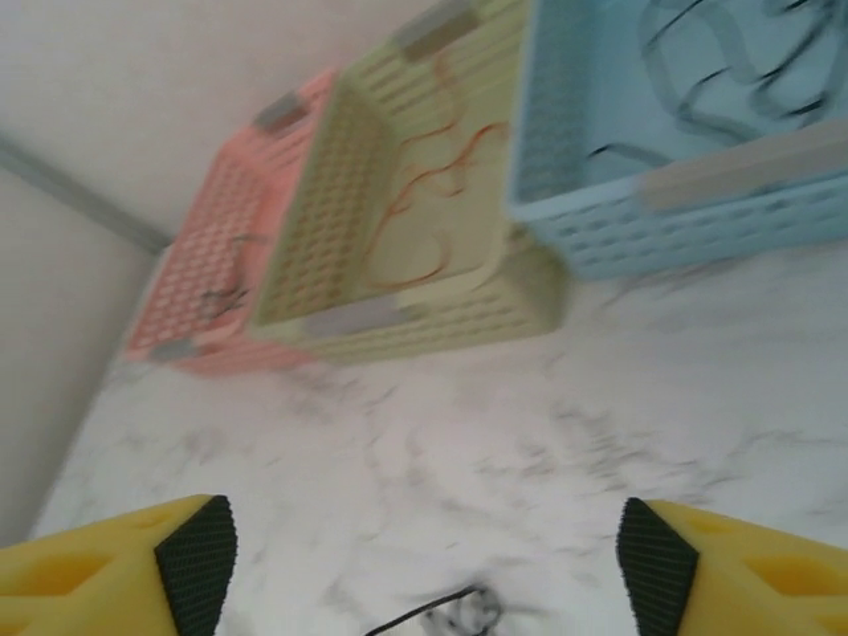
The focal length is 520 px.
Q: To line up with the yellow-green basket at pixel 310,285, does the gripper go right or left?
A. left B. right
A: A. left
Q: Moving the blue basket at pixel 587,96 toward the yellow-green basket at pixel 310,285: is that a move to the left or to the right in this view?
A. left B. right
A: A. left
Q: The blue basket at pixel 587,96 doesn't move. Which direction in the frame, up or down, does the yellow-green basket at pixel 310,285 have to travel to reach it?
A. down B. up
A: B. up
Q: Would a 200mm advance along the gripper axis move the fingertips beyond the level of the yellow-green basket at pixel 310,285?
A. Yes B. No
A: B. No
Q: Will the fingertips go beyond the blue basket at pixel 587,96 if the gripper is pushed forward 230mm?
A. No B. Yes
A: A. No
